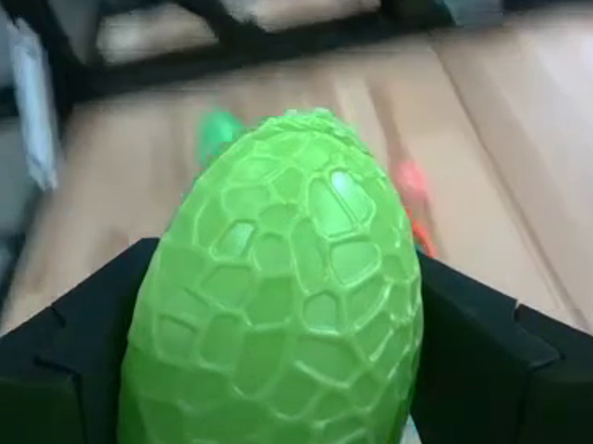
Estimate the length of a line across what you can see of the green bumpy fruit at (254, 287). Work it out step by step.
True span ≈ 4.2 cm
Edges: (142, 287), (419, 287)
Apparent span = 419 − 142 = 277 px
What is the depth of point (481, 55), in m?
0.477
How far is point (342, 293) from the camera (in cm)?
7.1
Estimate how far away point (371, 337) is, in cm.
7.1
